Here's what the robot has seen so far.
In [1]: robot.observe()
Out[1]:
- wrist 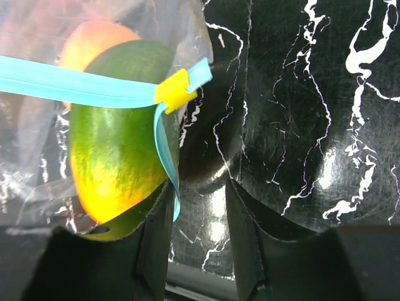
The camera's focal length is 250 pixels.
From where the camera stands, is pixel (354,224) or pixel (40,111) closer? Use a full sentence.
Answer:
When pixel (354,224) and pixel (40,111) are compared by distance to the camera, the closer is pixel (354,224).
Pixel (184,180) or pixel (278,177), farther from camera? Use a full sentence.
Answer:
Of pixel (184,180) and pixel (278,177), the one with the larger depth is pixel (184,180).
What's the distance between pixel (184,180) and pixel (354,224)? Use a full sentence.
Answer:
A straight line from pixel (184,180) to pixel (354,224) would be 13.5 centimetres long.
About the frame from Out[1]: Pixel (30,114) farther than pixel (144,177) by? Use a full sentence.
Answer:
The distance from the camera to pixel (30,114) exceeds that to pixel (144,177) by 15.7 centimetres.
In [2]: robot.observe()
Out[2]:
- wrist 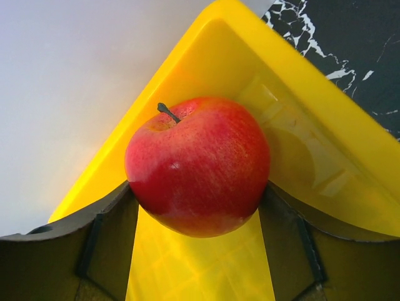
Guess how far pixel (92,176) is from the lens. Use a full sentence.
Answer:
Judging by eye, pixel (92,176) is 18.7 centimetres from the camera.
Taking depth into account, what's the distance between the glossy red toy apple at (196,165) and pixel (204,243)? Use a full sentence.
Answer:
Pixel (204,243) lies at a distance from the glossy red toy apple at (196,165) of about 9.8 centimetres.
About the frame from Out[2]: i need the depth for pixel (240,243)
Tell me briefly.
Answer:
Pixel (240,243) lies at roughly 16.3 centimetres from the camera.
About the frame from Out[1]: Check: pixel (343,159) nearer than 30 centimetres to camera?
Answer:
yes
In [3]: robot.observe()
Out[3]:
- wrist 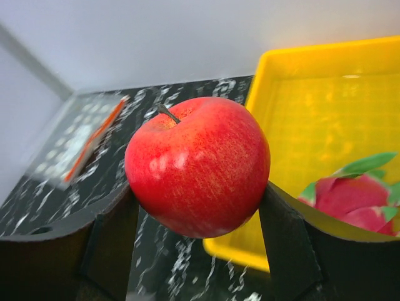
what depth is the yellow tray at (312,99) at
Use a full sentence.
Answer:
In this image, the depth of the yellow tray at (312,99) is roughly 43.1 centimetres.
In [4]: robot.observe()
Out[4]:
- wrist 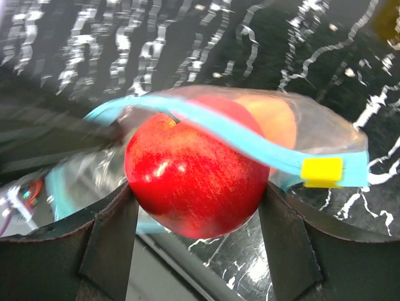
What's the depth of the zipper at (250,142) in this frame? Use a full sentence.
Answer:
The zipper at (250,142) appears at a camera distance of 11.0 centimetres.
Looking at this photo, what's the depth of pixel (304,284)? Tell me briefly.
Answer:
The distance between the lens and pixel (304,284) is 8.2 centimetres.
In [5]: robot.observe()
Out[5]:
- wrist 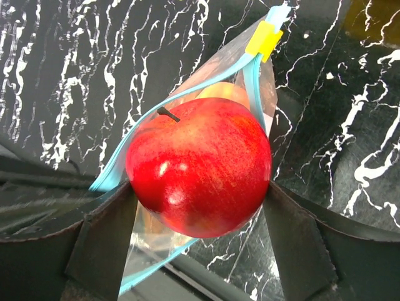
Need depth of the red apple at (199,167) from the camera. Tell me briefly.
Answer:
The depth of the red apple at (199,167) is 11.2 centimetres.
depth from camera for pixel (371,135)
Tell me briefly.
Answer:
The z-distance from the camera to pixel (371,135) is 22.9 centimetres.
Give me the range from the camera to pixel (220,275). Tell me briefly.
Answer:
Looking through the camera, pixel (220,275) is about 29.7 centimetres away.
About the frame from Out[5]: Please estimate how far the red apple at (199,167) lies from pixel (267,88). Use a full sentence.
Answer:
The segment joining the red apple at (199,167) and pixel (267,88) has a length of 17.9 centimetres.
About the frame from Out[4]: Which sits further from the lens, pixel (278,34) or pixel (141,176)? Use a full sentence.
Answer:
As for pixel (141,176) and pixel (278,34), the farther away is pixel (278,34).
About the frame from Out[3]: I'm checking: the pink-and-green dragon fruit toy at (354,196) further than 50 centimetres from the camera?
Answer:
no
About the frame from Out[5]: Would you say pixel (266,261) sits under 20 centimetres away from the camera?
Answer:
no
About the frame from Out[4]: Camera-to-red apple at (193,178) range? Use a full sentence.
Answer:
The red apple at (193,178) appears at a camera distance of 10.7 centimetres.
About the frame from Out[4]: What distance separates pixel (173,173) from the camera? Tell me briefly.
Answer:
Pixel (173,173) lies at roughly 10.8 centimetres from the camera.
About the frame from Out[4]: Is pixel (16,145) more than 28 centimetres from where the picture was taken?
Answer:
no
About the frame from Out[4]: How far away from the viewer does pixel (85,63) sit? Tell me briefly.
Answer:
The camera sees pixel (85,63) at a depth of 37.5 centimetres.
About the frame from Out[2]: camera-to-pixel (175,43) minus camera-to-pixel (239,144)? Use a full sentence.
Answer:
Pixel (175,43) sits deeper in the scene than pixel (239,144), by 6.1 centimetres.
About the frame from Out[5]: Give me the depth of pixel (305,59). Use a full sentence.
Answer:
Relative to the camera, pixel (305,59) sits at a depth of 25.1 centimetres.
